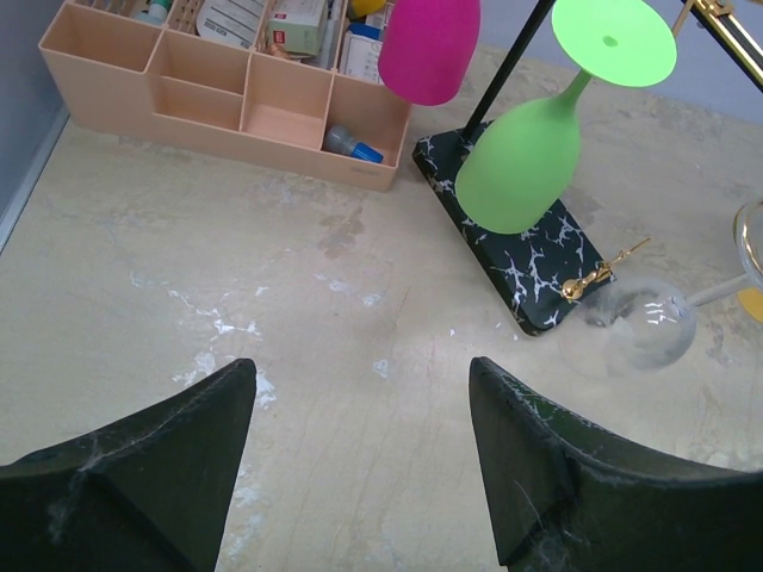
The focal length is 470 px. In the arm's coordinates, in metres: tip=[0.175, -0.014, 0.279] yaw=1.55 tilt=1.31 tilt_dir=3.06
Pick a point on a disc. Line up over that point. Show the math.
Disc: at (618, 41)
Going straight down, the gripper lands at: (294, 464)
Gap right in the image ~ 0.139 m
Gap up in the image ~ 0.195 m
Image right, in the arm's axes = (cos(yaw), sin(yaw)) = (cos(1.55), sin(1.55)) = (0.021, 1.000)
Image up, in the arm's axes = (-sin(yaw), cos(yaw)) = (-1.000, 0.021)
Move = gap right * image right + gap up * image up = 0.139 * (0.021, 1.000) + 0.195 * (-1.000, 0.021) = (-0.192, 0.143) m
New position = tip + move = (0.175, -0.014) + (-0.192, 0.143) = (-0.017, 0.129) m
Length of the move = sqrt((-0.192)**2 + 0.143**2) = 0.239 m
Lined up already (within 0.02 m)? 0.239 >= 0.02, so no
